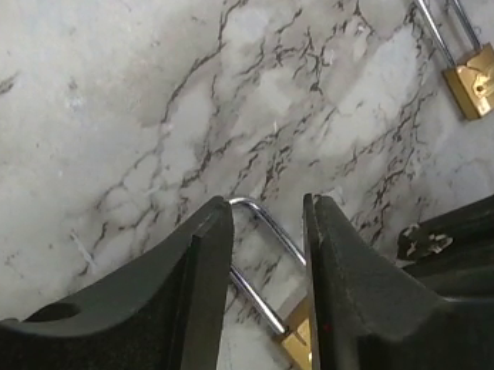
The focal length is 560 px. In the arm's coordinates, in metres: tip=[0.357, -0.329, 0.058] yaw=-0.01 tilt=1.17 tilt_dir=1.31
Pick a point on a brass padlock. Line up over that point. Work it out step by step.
Brass padlock: pixel (480, 84)
Spot straight below the gripper: (207, 219)
Error right in the image ≈ 0.123 m
Error up in the image ≈ 0.063 m
Image right, in the arm's axes = (cos(yaw), sin(yaw)) = (cos(-0.01), sin(-0.01)) = (1.000, -0.010)
Image up, in the arm's axes = (-sin(yaw), cos(yaw)) = (0.010, 1.000)
Move = error right × image right + error up × image up = 0.123 × (1.000, -0.010) + 0.063 × (0.010, 1.000) = (0.124, 0.062) m
Target = tip + move = (0.357, -0.329) + (0.124, 0.062) = (0.481, -0.267) m
Length of the move = √(0.124² + 0.062²) = 0.139 m
Lined up before the move (within 0.02 m)? 0.139 ≥ 0.02, so no
